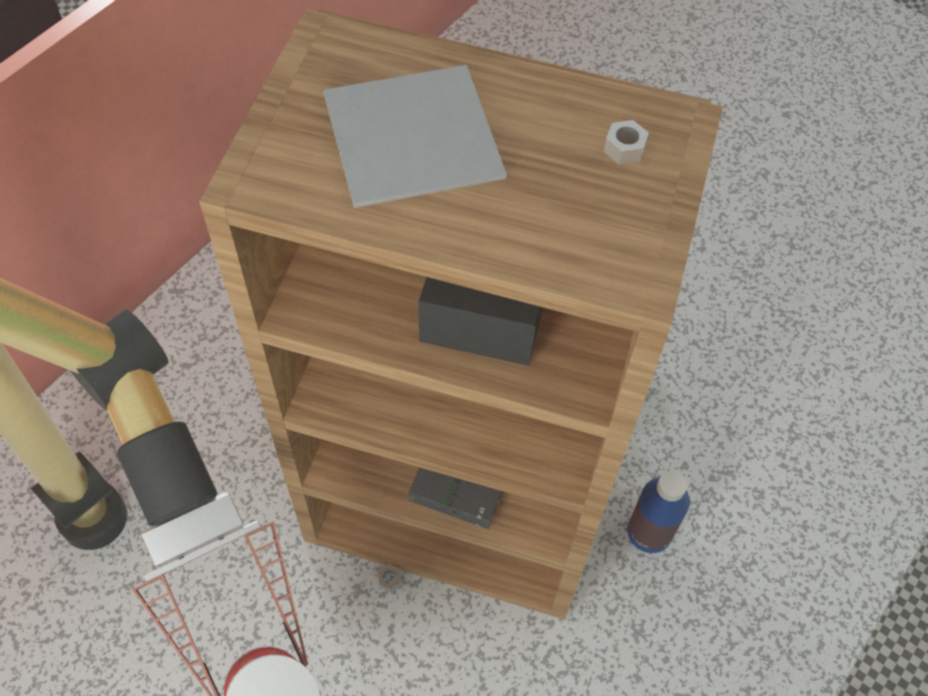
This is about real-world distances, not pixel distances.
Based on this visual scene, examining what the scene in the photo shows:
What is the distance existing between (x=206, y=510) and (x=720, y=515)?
662 mm

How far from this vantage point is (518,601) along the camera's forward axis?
118.2cm

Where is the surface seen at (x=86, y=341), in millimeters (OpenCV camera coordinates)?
(-296, -5, 824)

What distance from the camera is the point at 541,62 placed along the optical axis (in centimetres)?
76.0

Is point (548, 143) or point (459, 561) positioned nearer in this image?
point (548, 143)

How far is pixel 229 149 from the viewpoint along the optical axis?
0.711 m

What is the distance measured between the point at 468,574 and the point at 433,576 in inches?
1.60

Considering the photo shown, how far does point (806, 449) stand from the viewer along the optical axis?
130.4 centimetres

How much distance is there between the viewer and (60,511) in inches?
44.29

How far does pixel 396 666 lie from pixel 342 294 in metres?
0.509

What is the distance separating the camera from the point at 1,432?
0.952m

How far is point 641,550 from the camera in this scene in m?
1.231

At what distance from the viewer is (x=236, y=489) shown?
1.260 m

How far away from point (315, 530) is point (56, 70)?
1.855 ft

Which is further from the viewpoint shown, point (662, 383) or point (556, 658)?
point (662, 383)

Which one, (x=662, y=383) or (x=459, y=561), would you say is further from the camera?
(x=662, y=383)

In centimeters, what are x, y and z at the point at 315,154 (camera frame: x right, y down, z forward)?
(-10.0, -13.1, 71.1)
